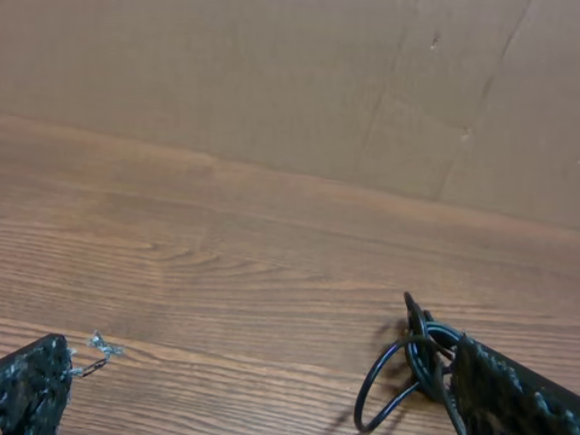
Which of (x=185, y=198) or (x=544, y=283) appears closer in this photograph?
(x=185, y=198)

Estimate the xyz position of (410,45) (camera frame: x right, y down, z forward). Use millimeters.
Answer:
(165, -237, 549)

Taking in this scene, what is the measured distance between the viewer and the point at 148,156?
0.559 metres

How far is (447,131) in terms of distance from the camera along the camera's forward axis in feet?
2.008

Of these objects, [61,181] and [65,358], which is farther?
[61,181]

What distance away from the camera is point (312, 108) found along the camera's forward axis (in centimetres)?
58.6

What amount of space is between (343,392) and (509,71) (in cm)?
51.4

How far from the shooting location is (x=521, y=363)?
14.60 inches

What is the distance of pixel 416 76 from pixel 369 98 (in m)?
0.071

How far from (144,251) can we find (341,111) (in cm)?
36.2

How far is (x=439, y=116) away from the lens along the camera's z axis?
0.601m

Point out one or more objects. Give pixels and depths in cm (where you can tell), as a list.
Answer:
- cables (410, 360)
- brown cardboard wall (241, 83): 56.5 cm

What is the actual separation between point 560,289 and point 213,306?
1.433ft

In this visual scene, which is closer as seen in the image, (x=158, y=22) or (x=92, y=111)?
(x=158, y=22)

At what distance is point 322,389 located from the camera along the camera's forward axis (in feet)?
0.958

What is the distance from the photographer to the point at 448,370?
0.942ft

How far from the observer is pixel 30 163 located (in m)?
0.465

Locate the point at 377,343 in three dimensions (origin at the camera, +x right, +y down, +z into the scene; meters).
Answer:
(0.076, 0.110, 0.347)
